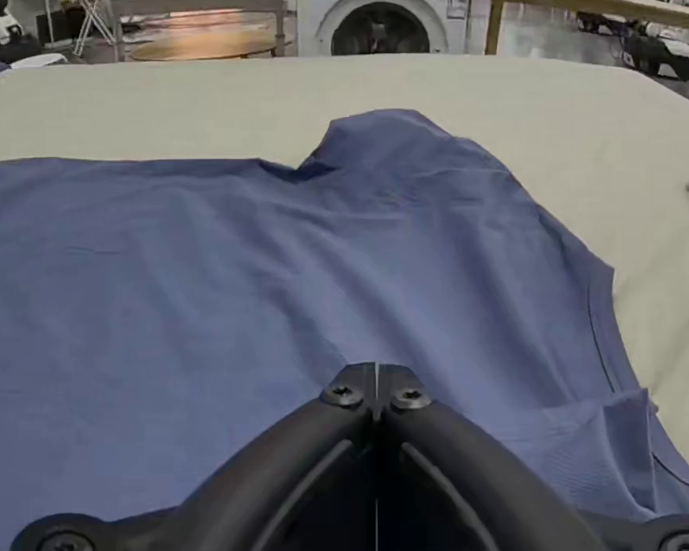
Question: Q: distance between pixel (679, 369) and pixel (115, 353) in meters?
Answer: Approx. 0.380 m

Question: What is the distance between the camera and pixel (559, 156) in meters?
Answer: Approx. 0.503 m

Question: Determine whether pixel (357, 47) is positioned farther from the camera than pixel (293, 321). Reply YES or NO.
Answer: YES

